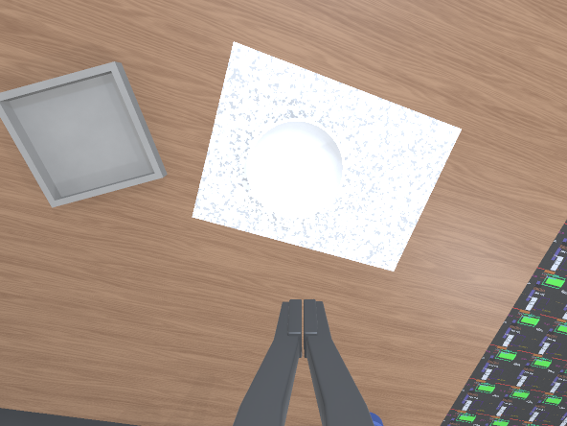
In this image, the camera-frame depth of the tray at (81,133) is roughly 39.8 centimeters.
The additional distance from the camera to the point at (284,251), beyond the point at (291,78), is 7.0 centimeters.
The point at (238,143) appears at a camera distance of 41.0 centimeters.
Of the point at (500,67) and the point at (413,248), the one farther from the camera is the point at (413,248).
